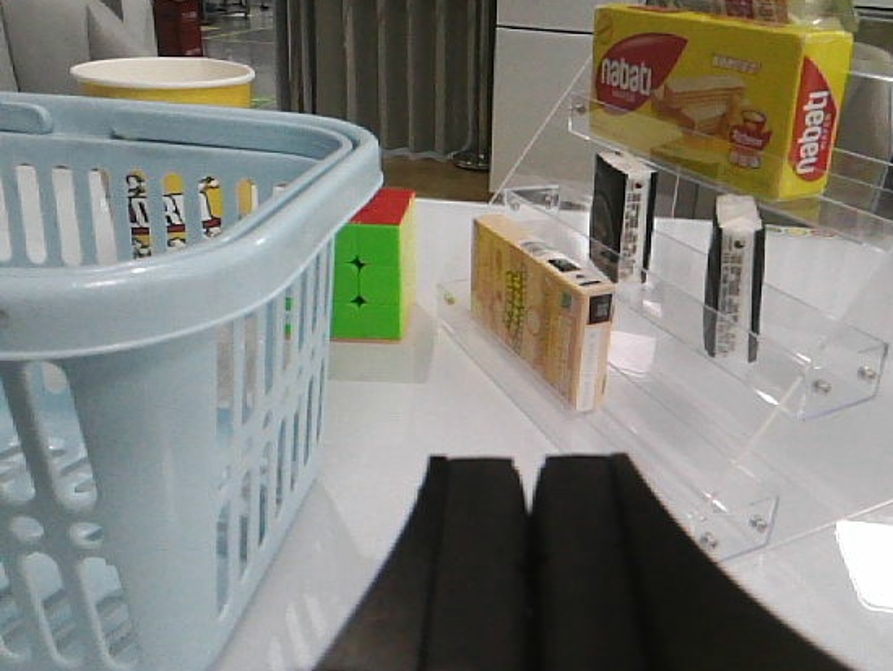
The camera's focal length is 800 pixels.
Query: If you use the basket near (164, 367) as a reference, is the orange box near (731, 99) on the left or the right in the photo?
Result: right
Query: does moving the basket near (164, 367) to the orange box near (731, 99) mean bringing it closer to the camera or farther from the camera?
Result: farther
Query: Which way does the orange box near (731, 99) have to go in the picture to reach the basket near (164, 367)? Up or down?
Result: down
Query: Is the width of the orange box near (731, 99) larger than 20 cm?
Result: no
